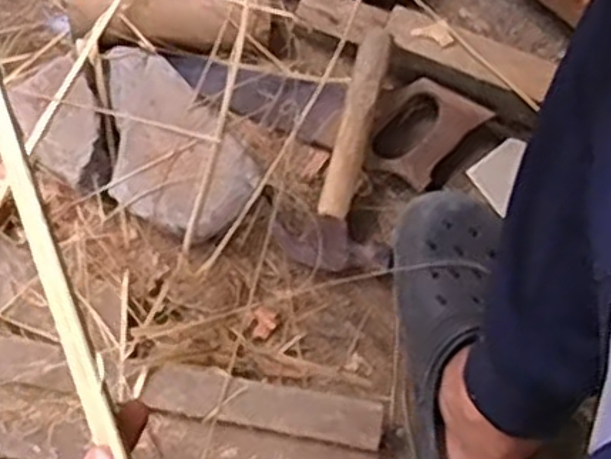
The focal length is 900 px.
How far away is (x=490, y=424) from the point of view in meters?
0.695

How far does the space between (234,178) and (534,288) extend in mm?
293

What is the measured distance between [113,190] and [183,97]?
103 mm

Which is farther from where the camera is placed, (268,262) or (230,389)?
(268,262)

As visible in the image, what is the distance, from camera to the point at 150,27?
83.7cm

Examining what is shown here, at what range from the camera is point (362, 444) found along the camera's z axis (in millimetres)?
766

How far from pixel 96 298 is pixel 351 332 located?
23.5cm

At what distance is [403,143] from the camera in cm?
87.3

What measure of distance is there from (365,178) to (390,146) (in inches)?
1.79

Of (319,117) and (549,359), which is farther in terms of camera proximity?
(319,117)

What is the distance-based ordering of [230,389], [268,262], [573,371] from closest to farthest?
[573,371] → [230,389] → [268,262]

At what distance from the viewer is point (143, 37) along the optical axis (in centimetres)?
80.7

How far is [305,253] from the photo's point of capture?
0.817 meters

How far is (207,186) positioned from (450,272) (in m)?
0.222

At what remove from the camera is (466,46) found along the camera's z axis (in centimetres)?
82.6

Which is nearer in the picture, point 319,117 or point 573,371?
point 573,371

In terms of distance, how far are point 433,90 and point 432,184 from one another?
8.7 cm

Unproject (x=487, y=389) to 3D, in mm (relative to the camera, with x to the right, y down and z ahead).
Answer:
(133, 118, 681)

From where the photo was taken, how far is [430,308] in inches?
30.85

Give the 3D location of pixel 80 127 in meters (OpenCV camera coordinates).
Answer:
(-0.199, -0.090, 0.785)

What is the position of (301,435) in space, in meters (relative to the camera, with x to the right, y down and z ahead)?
(-0.004, 0.174, 0.768)

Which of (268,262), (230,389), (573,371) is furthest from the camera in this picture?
(268,262)

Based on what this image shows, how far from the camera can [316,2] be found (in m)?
0.849
